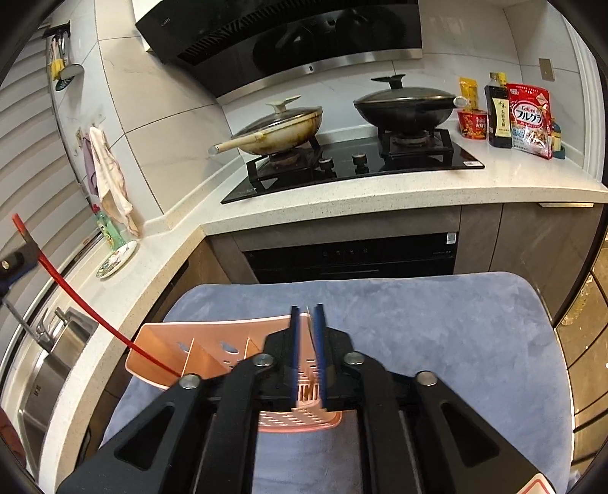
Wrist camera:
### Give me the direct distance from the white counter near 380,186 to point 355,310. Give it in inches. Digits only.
11.6

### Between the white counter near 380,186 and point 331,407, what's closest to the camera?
point 331,407

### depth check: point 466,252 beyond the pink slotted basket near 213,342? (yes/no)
yes

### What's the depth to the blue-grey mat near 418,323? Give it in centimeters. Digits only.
28.3

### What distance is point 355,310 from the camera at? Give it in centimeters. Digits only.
33.3

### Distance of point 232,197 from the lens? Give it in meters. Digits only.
0.687

